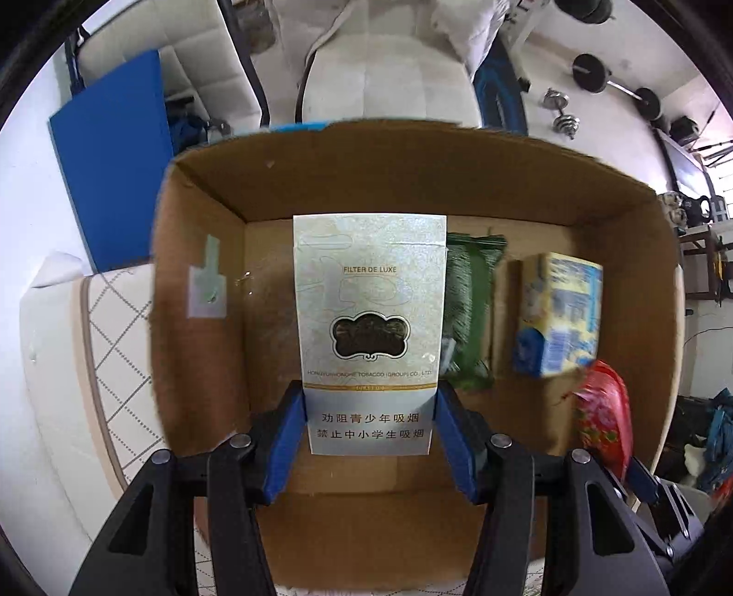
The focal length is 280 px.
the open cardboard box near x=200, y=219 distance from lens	0.141 meters.
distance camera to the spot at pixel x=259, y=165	0.126 meters.
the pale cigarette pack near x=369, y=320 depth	0.099 meters.
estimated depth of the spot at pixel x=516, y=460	0.059 meters.
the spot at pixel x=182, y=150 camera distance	0.456 meters.
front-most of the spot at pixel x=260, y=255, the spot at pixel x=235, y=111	The spot at pixel x=260, y=255.
